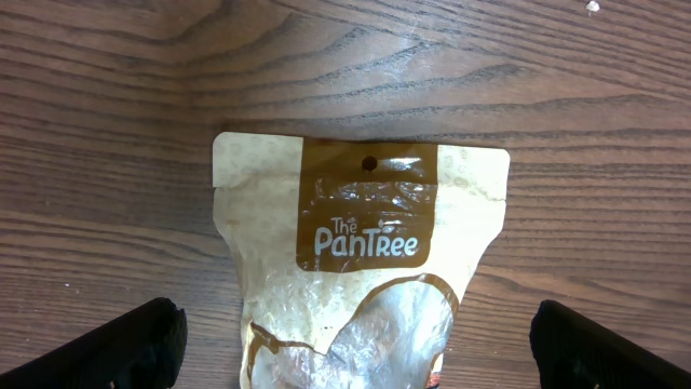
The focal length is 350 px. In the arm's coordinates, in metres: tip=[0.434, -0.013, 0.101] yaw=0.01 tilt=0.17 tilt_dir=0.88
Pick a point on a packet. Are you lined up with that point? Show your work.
Packet: at (358, 223)
Where the gripper would land: (327, 211)
Gap right in the picture ≈ 0.015 m
Gap up in the picture ≈ -0.006 m
Picture right, in the arm's axes = (cos(yaw), sin(yaw)) = (cos(0.01), sin(0.01)) = (1.000, 0.010)
Picture up, in the arm's axes = (-sin(yaw), cos(yaw)) = (-0.010, 1.000)
Move = gap right · picture right + gap up · picture up = 0.015 · (1.000, 0.010) + (-0.006) · (-0.010, 1.000) = (0.015, -0.006) m
New position = tip + move = (0.434, -0.013) + (0.015, -0.006) = (0.449, -0.019) m
Length of the move = √(0.015² + (-0.006)²) = 0.016 m
Lined up (within 0.02 m)? 0.016 < 0.02, so yes
